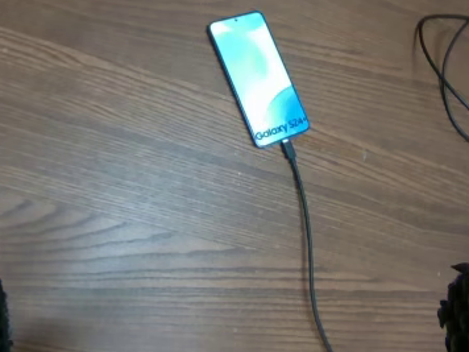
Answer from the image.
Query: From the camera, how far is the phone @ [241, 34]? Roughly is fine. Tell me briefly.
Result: Looks like 50 centimetres.
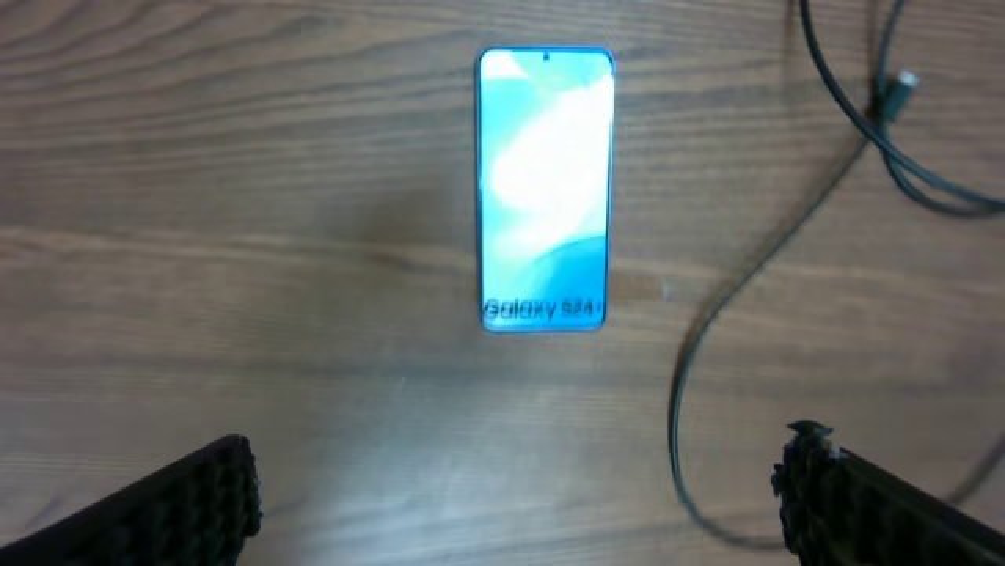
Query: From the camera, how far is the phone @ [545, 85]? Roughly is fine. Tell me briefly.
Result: Looks like 28 centimetres.
